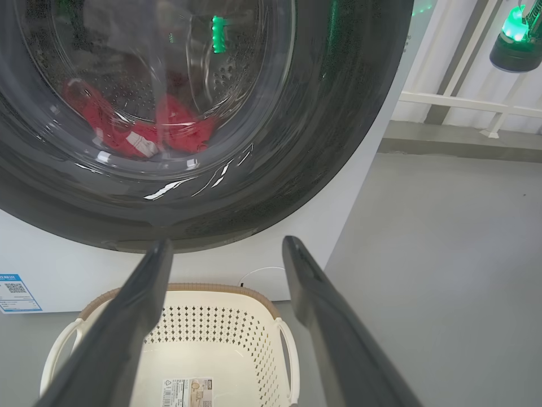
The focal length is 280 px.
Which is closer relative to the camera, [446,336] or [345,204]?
[345,204]

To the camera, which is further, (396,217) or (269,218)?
(396,217)

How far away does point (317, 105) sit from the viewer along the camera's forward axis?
0.293 m

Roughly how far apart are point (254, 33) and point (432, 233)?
84.8cm

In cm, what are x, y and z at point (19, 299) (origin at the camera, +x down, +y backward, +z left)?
(16.8, -41.2, 43.8)

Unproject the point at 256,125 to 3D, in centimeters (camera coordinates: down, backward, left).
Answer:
(-9.6, -34.7, 1.8)

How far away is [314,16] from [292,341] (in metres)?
0.366

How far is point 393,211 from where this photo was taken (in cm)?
99.0

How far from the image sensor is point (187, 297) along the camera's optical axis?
426mm

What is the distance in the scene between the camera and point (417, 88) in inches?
55.54

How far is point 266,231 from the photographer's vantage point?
0.436 m

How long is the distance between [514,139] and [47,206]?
6.927 feet

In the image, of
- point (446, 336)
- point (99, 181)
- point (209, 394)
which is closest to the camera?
point (99, 181)

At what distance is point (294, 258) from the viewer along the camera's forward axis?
0.090 meters

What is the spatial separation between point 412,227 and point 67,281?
0.944 meters

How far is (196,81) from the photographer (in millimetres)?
351

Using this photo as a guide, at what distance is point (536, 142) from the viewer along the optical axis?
1649 mm

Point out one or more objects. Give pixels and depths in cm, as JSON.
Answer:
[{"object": "red clothes", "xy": [123, 126], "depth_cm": 36.3}, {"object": "door", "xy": [326, 113], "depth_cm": 29.8}]
